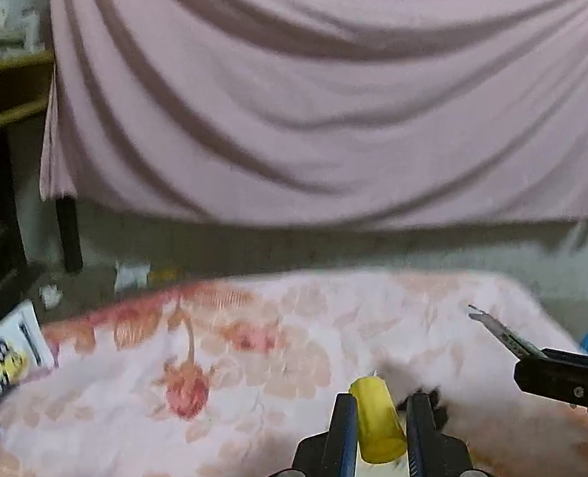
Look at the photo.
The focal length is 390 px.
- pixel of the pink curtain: [351, 71]
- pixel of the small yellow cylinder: [375, 429]
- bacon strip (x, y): bacon strip not found
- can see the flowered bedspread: YES
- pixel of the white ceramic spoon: not visible
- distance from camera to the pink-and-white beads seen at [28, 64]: not found
